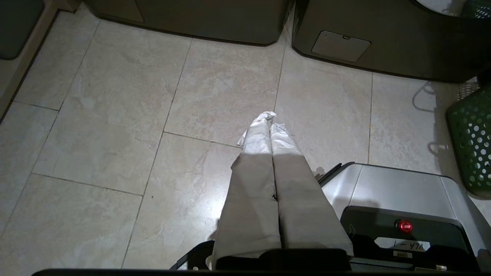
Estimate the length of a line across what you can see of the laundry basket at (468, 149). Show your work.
Physical span ~ 30.3 cm
Edges: (468, 96), (468, 190)
Apparent span = 190 - 96 = 94 px
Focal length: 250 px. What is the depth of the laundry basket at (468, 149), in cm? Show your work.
Depth = focal length * physical span / apparent span = 250 * 30.3 / 94 = 80.6 cm
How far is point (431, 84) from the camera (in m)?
0.926
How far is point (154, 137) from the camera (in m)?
0.797
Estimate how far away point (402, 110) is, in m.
0.886
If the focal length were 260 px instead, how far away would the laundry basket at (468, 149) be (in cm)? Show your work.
Depth = focal length * physical span / apparent span = 260 * 30.3 / 94 = 83.8 cm
